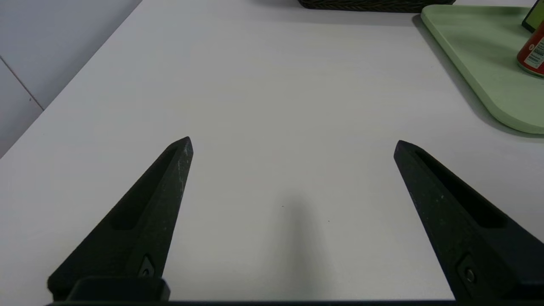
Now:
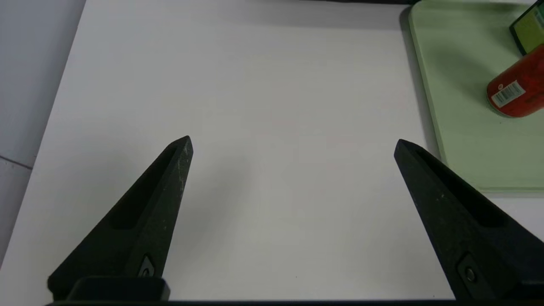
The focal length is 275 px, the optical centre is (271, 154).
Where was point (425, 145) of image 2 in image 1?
[463, 99]
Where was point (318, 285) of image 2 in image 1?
[362, 216]
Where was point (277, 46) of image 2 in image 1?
[301, 34]
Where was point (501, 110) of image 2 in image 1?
[537, 70]
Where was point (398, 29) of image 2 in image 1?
[412, 26]
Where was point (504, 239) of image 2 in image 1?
on the gripper
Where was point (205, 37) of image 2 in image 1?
[236, 28]
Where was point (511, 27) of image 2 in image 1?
[523, 22]
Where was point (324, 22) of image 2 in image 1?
[343, 21]
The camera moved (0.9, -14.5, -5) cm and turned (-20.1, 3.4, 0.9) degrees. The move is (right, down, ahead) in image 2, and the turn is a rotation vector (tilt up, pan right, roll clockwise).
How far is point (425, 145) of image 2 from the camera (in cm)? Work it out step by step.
In image 1: (463, 99)
Lens distortion: small
Corrected for the turn = (463, 99) rotated by (20.1, -3.4, -0.9) degrees = (463, -12)
Shift in y = -12 − 145 = -157 px
Pixels from centre = -12 − 154 = -166 px
Depth = (focal length × move down − pixels from centre × move ahead) ÷ shift = (275 × (-14.5) − (-166) × (-5)) ÷ (-157) = (-3987.5 − 830) ÷ (-157) = -4817.5 ÷ (-157) = 30.7 cm
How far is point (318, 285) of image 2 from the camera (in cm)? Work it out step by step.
In image 1: (362, 216)
Lens distortion: small
Corrected for the turn = (362, 216) rotated by (20.1, -3.4, -0.9) degrees = (343, 117)
Shift in y = 117 − 285 = -168 px
Pixels from centre = 117 − 154 = -37 px
Depth = (focal length × move down − pixels from centre × move ahead) ÷ shift = (275 × (-14.5) − (-37) × (-5)) ÷ (-168) = (-3987.5 − 185) ÷ (-168) = -4172.5 ÷ (-168) = 24.8 cm
